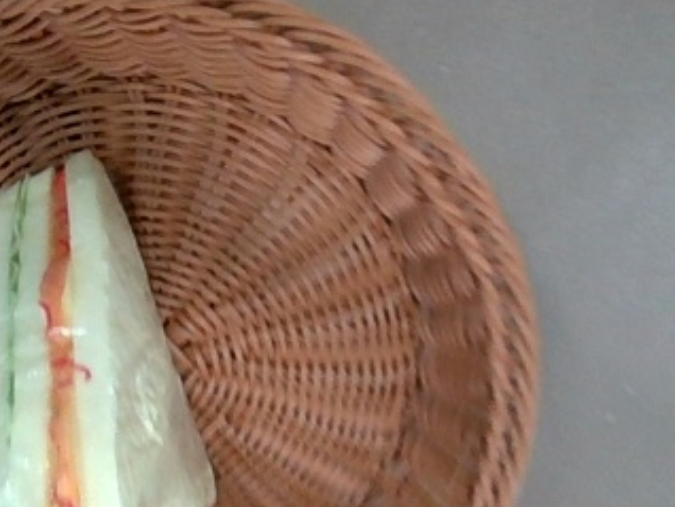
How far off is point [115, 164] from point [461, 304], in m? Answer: Best guess: 0.14 m.
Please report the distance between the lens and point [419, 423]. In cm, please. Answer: I'd estimate 33 cm.
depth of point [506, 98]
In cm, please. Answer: It's about 32 cm away.
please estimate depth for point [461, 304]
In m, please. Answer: Its depth is about 0.30 m.
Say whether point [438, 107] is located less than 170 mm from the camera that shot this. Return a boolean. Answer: False
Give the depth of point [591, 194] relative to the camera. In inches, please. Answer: That's 13 in.
